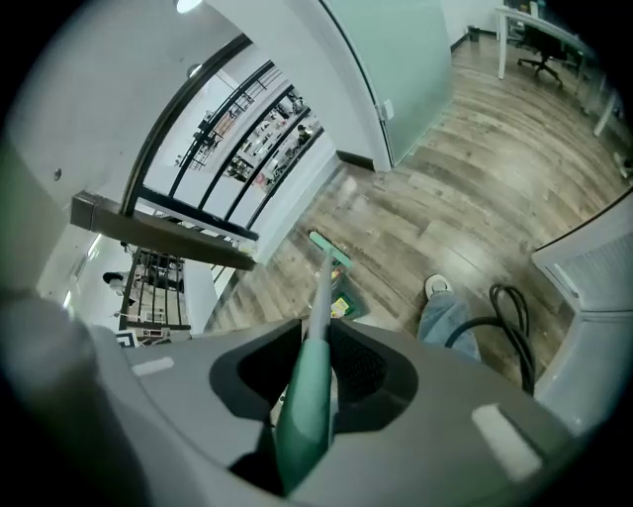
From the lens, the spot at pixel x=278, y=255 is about one thousand one hundred thirty-eight millimetres away.
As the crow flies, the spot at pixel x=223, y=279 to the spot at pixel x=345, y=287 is two thousand nine hundred eighty-six millimetres.
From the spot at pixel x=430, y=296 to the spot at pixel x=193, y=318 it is two thousand six hundred thirty-one millimetres.
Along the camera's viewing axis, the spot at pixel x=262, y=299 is one thousand one hundred ten millimetres out.
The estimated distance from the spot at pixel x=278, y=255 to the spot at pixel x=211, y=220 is five hundred forty-three millimetres.
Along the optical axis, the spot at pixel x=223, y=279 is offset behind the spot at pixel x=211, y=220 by one thousand nine hundred seventy-three millimetres.
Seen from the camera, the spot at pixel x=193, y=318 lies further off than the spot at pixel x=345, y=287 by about eight hundred fifty-four millimetres.
